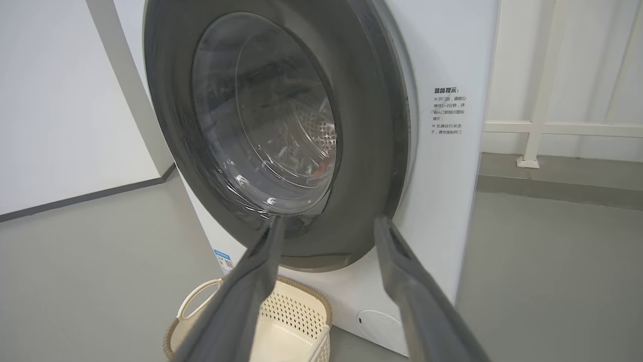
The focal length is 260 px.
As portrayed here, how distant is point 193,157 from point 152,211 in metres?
0.922

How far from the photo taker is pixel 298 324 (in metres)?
0.526

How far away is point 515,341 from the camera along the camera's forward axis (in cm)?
46.3

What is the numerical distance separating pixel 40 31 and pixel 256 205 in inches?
65.14

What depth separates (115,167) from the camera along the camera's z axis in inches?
57.62

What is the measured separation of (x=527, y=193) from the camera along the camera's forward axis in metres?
0.862

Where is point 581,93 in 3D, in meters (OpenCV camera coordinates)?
(0.826, -0.280, 0.776)

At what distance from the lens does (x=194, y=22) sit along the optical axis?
0.342m

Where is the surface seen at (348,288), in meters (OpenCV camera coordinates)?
(0.047, 0.185, 0.437)

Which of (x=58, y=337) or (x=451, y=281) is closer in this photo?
(x=451, y=281)

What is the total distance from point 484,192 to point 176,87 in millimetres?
997

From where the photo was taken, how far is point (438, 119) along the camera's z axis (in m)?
0.250

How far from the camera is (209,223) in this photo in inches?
23.37

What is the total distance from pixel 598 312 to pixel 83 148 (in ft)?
7.099

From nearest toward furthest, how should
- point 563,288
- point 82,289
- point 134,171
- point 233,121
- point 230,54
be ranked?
point 230,54 → point 233,121 → point 563,288 → point 82,289 → point 134,171

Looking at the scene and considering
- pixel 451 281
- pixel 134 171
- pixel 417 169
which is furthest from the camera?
pixel 134 171

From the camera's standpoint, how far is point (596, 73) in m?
0.739

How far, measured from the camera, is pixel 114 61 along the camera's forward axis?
1.306m

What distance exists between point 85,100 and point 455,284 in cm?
183.6

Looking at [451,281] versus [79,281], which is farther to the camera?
[79,281]

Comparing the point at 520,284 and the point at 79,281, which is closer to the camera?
the point at 520,284

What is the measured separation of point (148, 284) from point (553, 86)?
136.9cm

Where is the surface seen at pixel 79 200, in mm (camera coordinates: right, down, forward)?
(-1419, 117, 1443)
